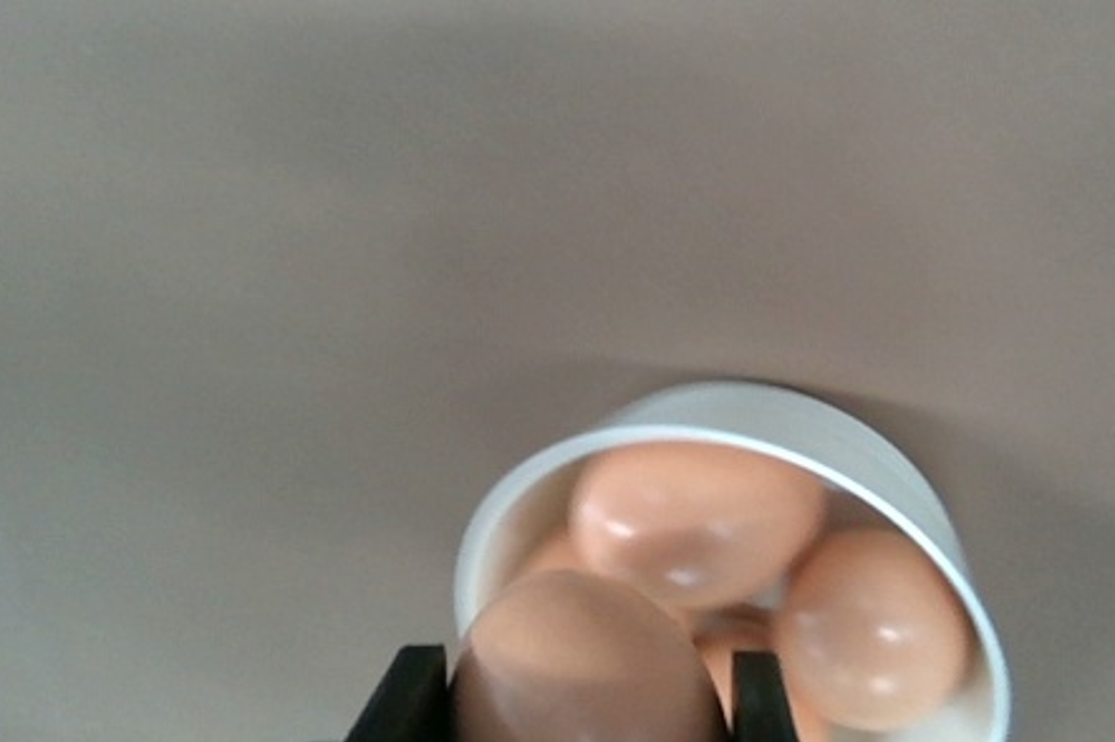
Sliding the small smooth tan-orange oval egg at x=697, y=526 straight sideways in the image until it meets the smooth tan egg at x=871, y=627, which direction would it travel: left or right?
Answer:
Right
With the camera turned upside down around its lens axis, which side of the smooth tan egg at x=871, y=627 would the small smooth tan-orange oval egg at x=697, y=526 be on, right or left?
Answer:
Right
